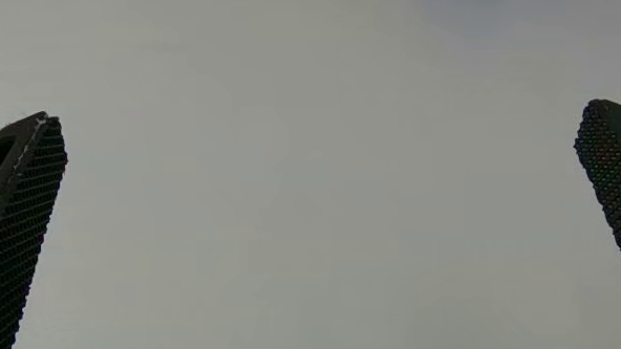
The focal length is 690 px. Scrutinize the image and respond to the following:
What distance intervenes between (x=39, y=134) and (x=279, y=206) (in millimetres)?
206

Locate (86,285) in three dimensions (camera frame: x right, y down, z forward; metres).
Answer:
(-0.091, 0.045, 0.274)

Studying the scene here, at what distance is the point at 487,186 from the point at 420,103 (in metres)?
0.073

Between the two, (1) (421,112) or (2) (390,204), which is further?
(1) (421,112)

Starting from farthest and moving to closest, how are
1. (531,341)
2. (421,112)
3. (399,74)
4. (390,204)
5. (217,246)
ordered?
(399,74) → (421,112) → (390,204) → (217,246) → (531,341)

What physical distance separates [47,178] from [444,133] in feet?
0.890

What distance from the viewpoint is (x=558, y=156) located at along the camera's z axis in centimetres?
34.5

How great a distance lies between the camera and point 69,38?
0.433 m

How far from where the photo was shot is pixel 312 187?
323 mm

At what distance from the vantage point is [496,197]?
0.320 meters

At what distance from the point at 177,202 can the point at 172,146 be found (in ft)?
0.144

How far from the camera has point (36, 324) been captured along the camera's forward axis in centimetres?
25.7

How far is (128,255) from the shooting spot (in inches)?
11.30

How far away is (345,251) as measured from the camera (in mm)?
292

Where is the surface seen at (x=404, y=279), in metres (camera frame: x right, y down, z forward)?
(0.037, 0.042, 0.280)

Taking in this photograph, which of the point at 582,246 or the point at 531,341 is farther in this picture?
the point at 582,246

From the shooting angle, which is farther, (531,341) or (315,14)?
(315,14)

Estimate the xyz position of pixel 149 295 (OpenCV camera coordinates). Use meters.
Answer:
(-0.065, 0.048, 0.271)

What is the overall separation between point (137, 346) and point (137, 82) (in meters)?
0.188

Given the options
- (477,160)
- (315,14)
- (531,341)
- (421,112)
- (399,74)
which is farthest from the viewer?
(315,14)

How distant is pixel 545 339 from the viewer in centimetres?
25.8

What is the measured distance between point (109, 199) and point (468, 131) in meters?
0.184

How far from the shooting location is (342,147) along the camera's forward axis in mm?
349
